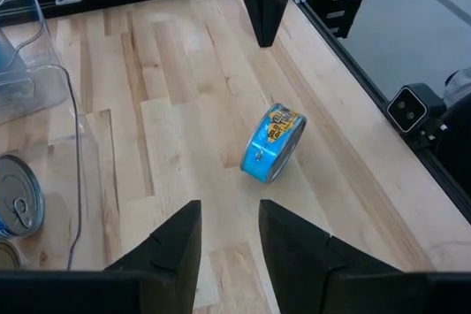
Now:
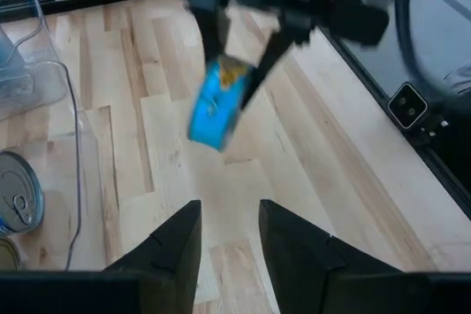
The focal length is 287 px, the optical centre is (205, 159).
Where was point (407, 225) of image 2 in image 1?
[407, 229]
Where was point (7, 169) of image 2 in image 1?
[8, 172]
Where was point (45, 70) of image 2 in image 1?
[46, 74]
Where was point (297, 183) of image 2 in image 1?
[297, 187]
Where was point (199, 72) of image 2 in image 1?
[199, 75]
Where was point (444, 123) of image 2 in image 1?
[444, 127]
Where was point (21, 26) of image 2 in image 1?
[22, 30]
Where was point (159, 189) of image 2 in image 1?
[159, 193]
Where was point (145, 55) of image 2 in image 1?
[145, 59]
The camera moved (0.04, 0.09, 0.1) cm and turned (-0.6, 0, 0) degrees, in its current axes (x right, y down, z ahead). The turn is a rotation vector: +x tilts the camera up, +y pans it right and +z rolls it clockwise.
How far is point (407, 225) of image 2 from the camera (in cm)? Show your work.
Same point in image 1: (407, 229)
Lens distortion: small
With the camera's turn undone = (407, 229) rotated by (0.6, 0, 0) degrees = (406, 226)
Parallax in x = 406 - 407 = -1 px, too small to triangulate
Depth: about 29.8 cm
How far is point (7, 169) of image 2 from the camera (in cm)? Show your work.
Same point in image 1: (8, 172)
Lens distortion: small
With the camera's turn undone = (8, 172) rotated by (0.6, 0, 0) degrees = (8, 169)
Parallax in x = 8 - 7 = 1 px, too small to triangulate
Depth: about 28.5 cm
